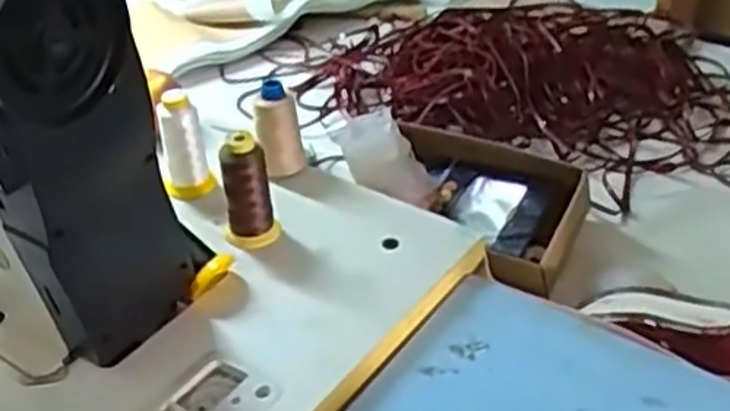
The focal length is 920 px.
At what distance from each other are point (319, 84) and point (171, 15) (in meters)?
0.433

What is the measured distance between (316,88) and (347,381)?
72.1cm

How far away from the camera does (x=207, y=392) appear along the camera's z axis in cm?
84.4

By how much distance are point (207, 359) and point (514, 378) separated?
0.296 meters

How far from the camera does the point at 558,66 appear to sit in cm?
143.0

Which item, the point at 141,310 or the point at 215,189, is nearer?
the point at 141,310

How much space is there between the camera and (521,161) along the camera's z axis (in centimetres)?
116.0

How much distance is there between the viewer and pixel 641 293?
1022 mm

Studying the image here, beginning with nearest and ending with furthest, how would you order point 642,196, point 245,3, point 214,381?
1. point 214,381
2. point 642,196
3. point 245,3

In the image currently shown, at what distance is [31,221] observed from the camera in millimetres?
710

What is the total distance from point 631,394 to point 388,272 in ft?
0.887

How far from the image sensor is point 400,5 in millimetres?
1713

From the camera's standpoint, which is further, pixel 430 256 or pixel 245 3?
pixel 245 3

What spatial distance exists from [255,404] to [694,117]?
2.772 ft

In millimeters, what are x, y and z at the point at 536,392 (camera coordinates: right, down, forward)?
(161, 177, 871)

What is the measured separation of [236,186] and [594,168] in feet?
1.733

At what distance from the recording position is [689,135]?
1.330 m

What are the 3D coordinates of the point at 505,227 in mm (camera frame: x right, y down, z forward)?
(166, 27, 1105)

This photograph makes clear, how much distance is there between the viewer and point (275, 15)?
63.37 inches

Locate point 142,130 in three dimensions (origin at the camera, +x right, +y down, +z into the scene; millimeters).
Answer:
(-178, -59, 736)

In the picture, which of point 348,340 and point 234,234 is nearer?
point 348,340

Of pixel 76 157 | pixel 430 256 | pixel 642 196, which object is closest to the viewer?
pixel 76 157

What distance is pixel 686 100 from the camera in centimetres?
140.2
